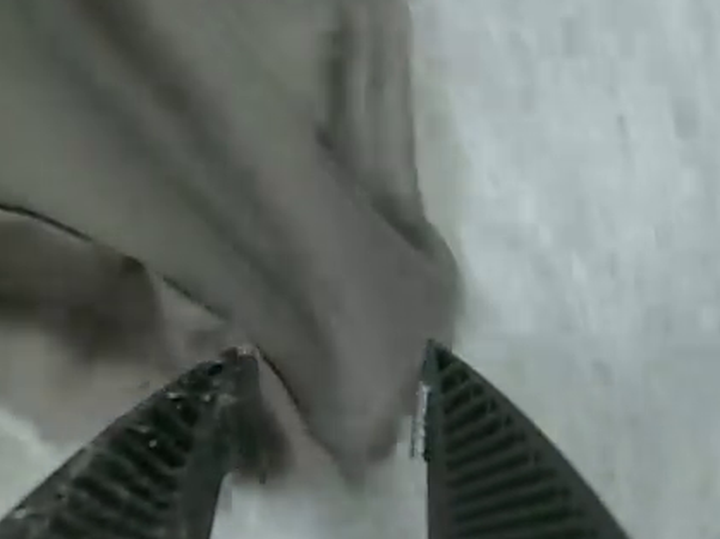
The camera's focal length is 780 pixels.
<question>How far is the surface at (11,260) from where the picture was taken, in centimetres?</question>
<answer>The surface at (11,260) sits about 14.4cm away.</answer>
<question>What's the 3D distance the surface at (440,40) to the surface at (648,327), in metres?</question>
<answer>Best guess: 0.081m.</answer>
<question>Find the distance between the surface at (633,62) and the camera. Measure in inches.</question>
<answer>Roughly 7.1in from the viewpoint.</answer>
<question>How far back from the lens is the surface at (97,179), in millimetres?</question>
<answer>Roughly 147mm from the viewpoint.</answer>
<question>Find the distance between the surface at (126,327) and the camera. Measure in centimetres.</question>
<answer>It's 15.2cm away.</answer>
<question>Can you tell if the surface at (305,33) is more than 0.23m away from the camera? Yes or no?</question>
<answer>no</answer>
